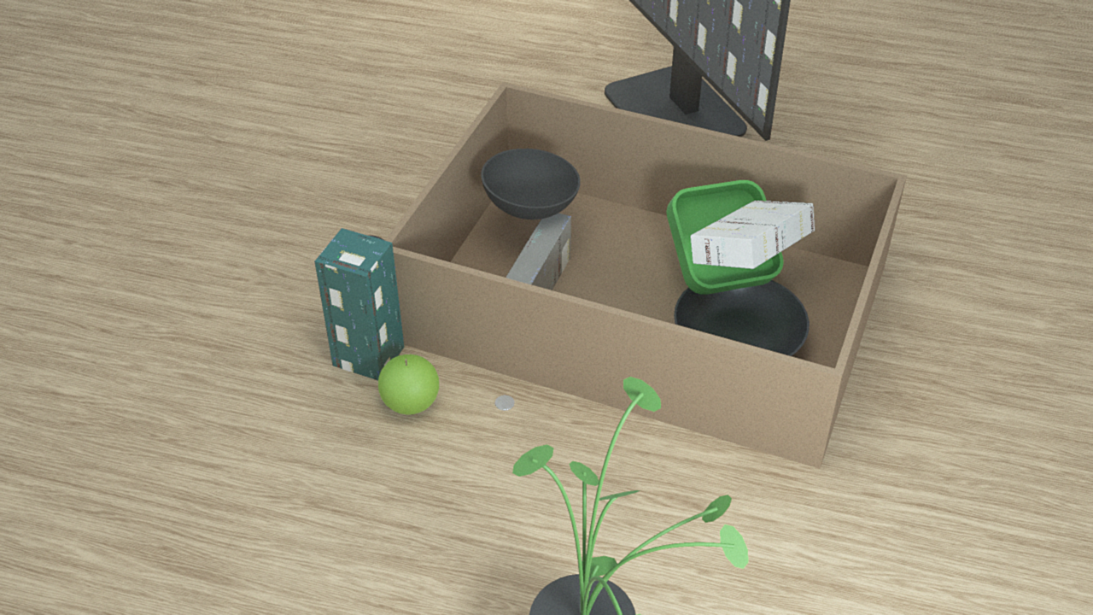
depth order the box at (360, 302) vs the bowl at (530, 183) - farther:
bowl
farther-by the monitor at (716, 53) vs the spot at (383, 301) (metres):
0.3
estimated 3D distance, the bowl at (530, 183) to the monitor at (716, 53) (metres):
0.4
the spot at (493, 308) ↔ the spot at (703, 343) distance (metres):
0.3
straight-line distance the box at (360, 302) to the spot at (907, 117) (metres):
1.0
depth of the spot at (824, 242) (metres):
1.9
true distance the spot at (383, 301) to the spot at (345, 43) (metres):
0.8
sensor-to-spot at (49, 196) distance (metres):
2.0
